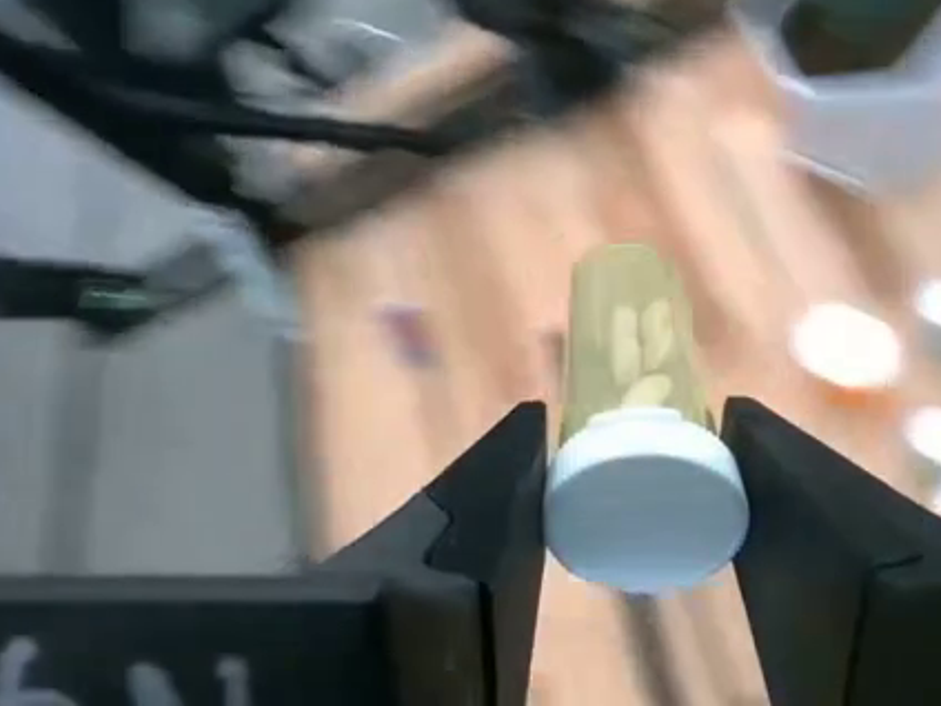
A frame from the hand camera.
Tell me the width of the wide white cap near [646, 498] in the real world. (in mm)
24
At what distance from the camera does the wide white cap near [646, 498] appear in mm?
86
